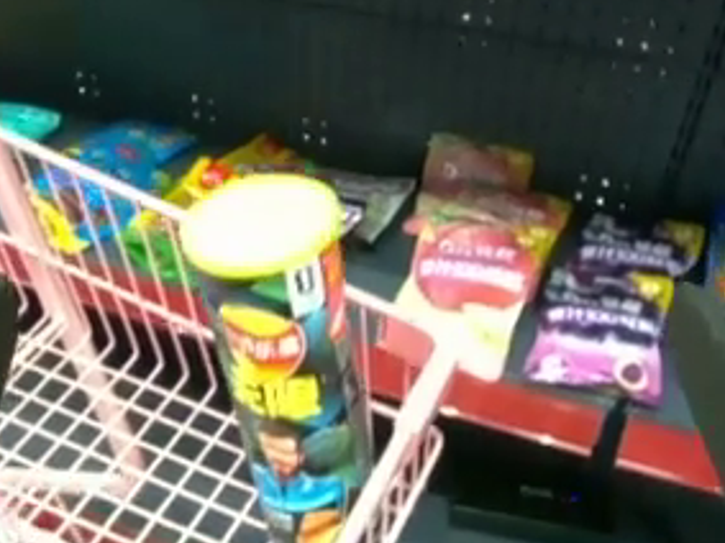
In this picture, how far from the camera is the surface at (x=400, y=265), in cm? around 82.5 cm
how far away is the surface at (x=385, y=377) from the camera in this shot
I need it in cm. around 70.4 cm
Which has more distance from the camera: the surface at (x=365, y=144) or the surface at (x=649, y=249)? the surface at (x=365, y=144)
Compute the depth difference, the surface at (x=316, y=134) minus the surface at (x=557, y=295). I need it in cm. around 20.2 cm
